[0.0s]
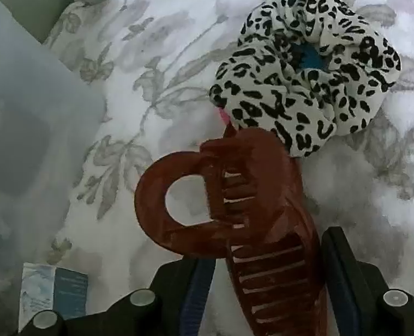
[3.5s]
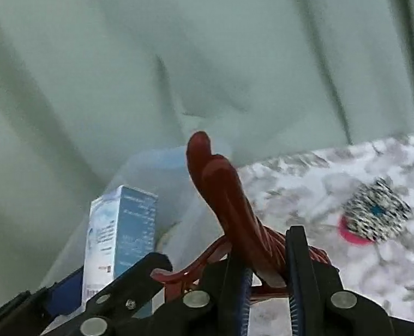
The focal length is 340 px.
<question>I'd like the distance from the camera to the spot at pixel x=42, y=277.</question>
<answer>Approx. 49.2 centimeters.</answer>
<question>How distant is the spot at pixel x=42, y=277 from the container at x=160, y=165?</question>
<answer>Approx. 28.0 centimeters.</answer>
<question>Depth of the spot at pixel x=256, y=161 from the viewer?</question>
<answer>Approx. 61.4 centimeters.</answer>
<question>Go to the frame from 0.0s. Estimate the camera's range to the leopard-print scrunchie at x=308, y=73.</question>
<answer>Approx. 12.8 centimeters.</answer>
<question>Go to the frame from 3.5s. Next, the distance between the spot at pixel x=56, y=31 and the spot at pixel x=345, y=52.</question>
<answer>Approx. 42.6 centimeters.</answer>
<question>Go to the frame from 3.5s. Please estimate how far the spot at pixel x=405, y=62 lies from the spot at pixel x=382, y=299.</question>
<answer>Approx. 28.9 centimeters.</answer>
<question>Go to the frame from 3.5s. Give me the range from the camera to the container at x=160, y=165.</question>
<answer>Approx. 49.9 centimeters.</answer>
